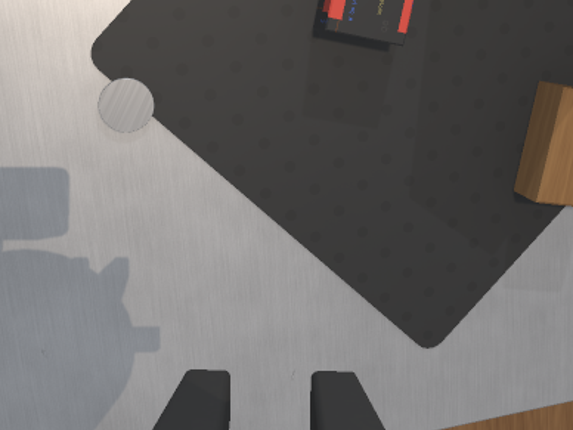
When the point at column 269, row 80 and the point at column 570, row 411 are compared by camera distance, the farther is the point at column 570, row 411.
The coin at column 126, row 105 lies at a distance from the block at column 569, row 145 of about 9 in.
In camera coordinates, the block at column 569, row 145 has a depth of 16 in.
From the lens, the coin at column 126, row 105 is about 15 in away.
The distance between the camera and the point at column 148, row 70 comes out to 15 in.
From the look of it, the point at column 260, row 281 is 17 in from the camera.
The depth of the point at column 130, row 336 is 16 in.
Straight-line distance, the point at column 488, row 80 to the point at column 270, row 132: 5 in.
